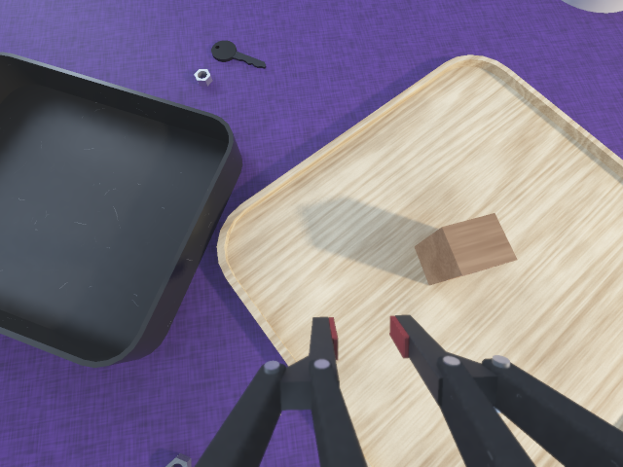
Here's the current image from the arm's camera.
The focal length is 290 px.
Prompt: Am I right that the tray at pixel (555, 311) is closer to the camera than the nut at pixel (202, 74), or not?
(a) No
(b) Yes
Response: (b) Yes

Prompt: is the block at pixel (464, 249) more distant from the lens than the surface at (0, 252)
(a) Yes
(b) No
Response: (b) No

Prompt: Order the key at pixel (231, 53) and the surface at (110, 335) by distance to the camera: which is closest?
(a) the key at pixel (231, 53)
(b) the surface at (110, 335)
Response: (b) the surface at (110, 335)

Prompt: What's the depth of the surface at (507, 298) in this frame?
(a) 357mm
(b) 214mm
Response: (b) 214mm

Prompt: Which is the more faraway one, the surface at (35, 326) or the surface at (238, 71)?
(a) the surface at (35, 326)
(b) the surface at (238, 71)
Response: (b) the surface at (238, 71)

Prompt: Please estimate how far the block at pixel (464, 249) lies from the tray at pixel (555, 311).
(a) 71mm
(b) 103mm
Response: (b) 103mm

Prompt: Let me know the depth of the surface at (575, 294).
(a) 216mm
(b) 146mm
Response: (a) 216mm

